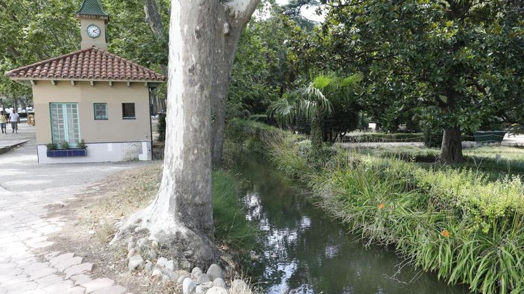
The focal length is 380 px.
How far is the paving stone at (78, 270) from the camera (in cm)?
423.6
